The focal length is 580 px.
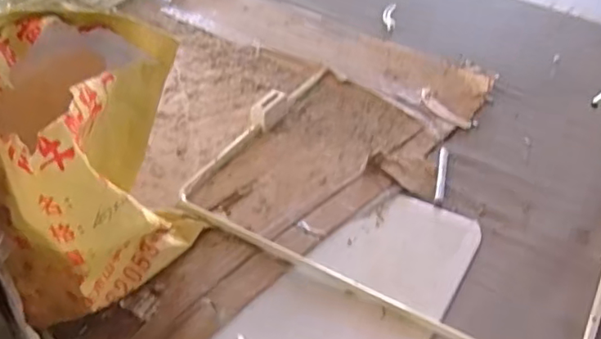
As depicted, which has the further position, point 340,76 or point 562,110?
point 340,76

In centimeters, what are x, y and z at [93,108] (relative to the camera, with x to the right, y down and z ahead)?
(-23.7, -7.0, 66.9)

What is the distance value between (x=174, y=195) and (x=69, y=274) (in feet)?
0.977

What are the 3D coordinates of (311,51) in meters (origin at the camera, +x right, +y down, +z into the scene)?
(0.027, -0.296, 1.433)

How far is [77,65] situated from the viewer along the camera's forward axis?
0.772m

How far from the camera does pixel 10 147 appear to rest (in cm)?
63.8

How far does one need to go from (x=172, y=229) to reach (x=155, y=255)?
5.6 centimetres

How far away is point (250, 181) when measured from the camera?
3.401ft

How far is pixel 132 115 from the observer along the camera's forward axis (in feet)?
2.572

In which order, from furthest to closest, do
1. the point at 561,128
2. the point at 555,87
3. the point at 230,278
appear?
the point at 555,87 → the point at 561,128 → the point at 230,278

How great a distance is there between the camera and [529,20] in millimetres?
1529

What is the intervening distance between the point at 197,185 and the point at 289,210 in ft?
0.566

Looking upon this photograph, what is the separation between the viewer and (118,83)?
74.7 centimetres

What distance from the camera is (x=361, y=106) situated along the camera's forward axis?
4.006ft

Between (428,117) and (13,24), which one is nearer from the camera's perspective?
(13,24)

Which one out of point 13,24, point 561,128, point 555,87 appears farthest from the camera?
point 555,87

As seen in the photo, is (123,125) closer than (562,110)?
Yes

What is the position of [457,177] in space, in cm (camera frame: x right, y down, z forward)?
(28.3, 1.4, 103.2)

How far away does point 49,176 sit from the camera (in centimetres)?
61.6

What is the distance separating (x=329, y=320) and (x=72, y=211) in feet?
1.225

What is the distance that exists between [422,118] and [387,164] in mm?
171

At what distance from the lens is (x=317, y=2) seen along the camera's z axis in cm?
167.1

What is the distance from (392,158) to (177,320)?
18.93 inches
